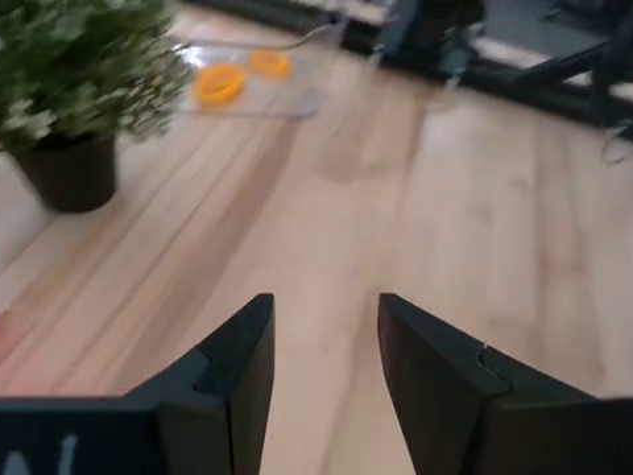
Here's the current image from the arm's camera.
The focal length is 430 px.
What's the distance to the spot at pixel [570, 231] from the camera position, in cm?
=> Looks like 43.5 cm.
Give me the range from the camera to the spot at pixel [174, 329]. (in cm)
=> About 28.9 cm from the camera.
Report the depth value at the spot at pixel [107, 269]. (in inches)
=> 12.1 in.
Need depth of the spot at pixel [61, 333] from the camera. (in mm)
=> I'd say 271 mm.
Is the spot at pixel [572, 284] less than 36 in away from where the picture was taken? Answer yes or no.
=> Yes
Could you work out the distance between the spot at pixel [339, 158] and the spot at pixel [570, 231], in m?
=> Around 0.239 m, point to point.
